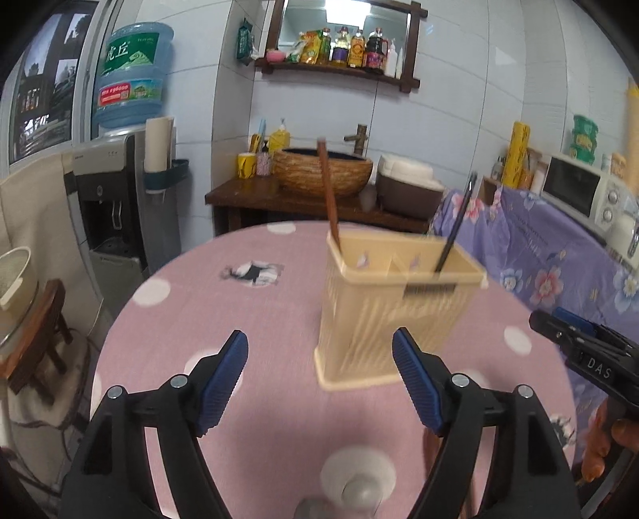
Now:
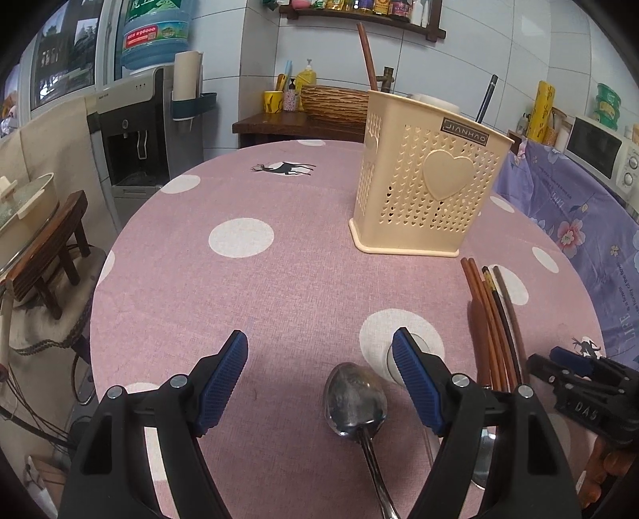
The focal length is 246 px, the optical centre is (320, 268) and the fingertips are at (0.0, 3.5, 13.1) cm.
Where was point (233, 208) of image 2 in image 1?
[202, 334]
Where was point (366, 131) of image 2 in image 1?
[324, 278]
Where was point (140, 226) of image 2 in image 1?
[119, 348]
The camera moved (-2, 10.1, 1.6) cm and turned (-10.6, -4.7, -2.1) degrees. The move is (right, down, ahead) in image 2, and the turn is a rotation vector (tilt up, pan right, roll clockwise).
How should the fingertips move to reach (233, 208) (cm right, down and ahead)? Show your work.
Match in image 1: (202, 334)
Lens distortion: too large to triangulate
Depth ≈ 28.6 cm
Right of the camera ≈ -10.8 cm
Down from the camera ≈ -7.4 cm
From the fingertips = (right, down, depth) - fingertips = (-10.8, -7.4, 28.6) - (0.0, 3.5, 13.1) = (-10.8, -10.9, 15.5) cm
Between the fingers? no
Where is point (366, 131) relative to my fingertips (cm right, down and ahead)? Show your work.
Match in image 1: (324, 278)
Lens distortion: too large to triangulate
Depth ≈ 20.9 cm
Right of the camera ≈ 4.5 cm
Down from the camera ≈ -13.2 cm
From the fingertips = (right, down, depth) - fingertips = (4.5, -13.2, 20.9) - (0.0, 3.5, 13.1) = (4.5, -16.7, 7.8) cm
Between the fingers? no
